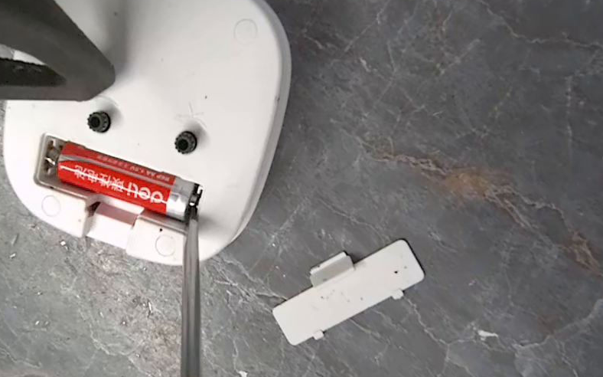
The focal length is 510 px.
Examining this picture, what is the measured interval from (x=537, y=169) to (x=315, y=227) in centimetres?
7.9

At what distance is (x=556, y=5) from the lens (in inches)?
7.63

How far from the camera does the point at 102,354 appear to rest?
0.21 m

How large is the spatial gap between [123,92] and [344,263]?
0.337ft

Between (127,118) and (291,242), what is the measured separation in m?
0.08

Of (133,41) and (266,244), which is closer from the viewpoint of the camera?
(133,41)

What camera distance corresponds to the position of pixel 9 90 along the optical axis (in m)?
0.14

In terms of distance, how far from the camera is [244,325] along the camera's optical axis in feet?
0.70

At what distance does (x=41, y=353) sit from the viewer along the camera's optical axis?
214 millimetres

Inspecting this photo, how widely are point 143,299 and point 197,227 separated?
61mm

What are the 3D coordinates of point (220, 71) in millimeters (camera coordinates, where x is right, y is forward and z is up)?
(-26, 157, 34)

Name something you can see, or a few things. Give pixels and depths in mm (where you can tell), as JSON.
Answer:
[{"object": "screwdriver", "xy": [190, 293]}, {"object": "battery", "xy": [122, 178], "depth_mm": 166}, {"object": "alarm", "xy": [183, 56], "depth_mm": 156}]

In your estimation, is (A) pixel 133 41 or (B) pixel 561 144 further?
(B) pixel 561 144

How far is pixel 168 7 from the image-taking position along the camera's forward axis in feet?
0.50

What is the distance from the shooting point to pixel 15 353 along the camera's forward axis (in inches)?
8.40

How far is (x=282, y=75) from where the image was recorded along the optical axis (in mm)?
161

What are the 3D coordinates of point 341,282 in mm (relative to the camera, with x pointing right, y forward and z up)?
(13, 208, -34)
